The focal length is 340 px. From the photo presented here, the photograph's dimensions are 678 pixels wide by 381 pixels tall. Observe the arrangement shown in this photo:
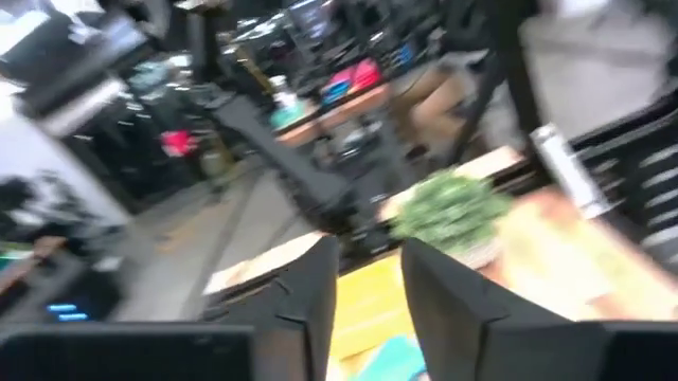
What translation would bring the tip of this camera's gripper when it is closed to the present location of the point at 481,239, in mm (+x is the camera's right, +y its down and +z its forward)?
(174, 41, 340)

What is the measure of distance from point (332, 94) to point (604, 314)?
1.727m

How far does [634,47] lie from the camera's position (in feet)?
8.546

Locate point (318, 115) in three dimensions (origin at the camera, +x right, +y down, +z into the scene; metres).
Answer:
(-0.129, -0.436, 1.912)

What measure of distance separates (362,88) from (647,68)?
1.999 m

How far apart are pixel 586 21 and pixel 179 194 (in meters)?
5.262

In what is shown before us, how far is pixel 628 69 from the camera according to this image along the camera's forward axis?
239.6 centimetres

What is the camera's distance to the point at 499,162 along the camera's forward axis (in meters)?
0.677

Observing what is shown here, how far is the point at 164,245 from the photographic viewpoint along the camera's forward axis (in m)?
4.306

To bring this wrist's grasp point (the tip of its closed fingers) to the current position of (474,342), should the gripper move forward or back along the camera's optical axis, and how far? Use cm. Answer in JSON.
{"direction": "back", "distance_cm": 4.9}

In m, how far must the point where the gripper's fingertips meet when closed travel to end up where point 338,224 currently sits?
0.510

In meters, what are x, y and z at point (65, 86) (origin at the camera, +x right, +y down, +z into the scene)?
(-3.206, -1.254, 3.938)

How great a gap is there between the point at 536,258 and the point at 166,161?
193.56 inches

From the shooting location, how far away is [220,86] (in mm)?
619

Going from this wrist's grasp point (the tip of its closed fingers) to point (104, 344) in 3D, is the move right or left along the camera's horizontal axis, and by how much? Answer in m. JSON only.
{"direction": "left", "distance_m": 0.034}

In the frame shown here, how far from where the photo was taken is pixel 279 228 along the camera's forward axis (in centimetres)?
309.4

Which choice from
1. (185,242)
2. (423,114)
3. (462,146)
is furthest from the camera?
(185,242)

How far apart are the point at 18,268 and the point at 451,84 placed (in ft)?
12.159

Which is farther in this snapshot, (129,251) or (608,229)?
(129,251)

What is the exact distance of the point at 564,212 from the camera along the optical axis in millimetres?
518

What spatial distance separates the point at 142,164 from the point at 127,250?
1.149m

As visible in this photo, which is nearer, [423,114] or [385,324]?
[385,324]

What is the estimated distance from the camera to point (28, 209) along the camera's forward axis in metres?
3.609

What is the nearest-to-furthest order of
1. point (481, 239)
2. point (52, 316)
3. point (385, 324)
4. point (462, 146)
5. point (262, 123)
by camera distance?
point (481, 239)
point (385, 324)
point (462, 146)
point (262, 123)
point (52, 316)

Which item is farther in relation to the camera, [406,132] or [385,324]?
[406,132]

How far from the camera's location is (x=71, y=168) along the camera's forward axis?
4.288m

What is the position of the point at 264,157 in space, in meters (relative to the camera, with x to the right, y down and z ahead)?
(-0.139, -0.067, 0.620)
